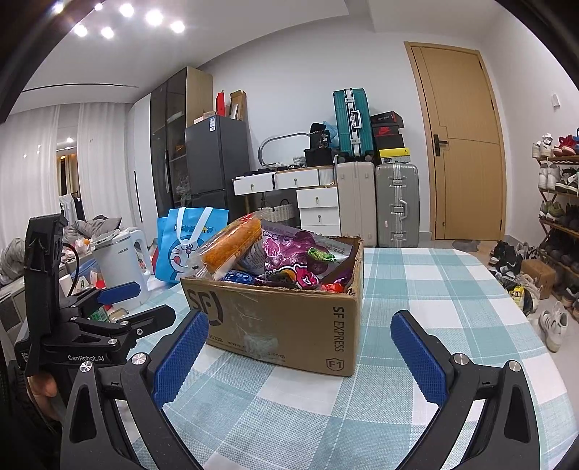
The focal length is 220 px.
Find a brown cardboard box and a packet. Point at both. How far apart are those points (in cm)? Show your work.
Brown cardboard box: at (294, 328), depth ~ 21.2 cm
Packet: at (298, 256), depth ~ 20.9 cm
Offset in the image plane ~ 7.2 cm
Depth offset = 21.2 - 20.9 = 0.3 cm
Total distance = sqrt(offset in the image plane**2 + depth offset**2) = sqrt(7.2**2 + 0.3**2) = 7.2 cm
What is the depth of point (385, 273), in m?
0.462
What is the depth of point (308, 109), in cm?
212.7
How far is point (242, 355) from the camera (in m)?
0.265
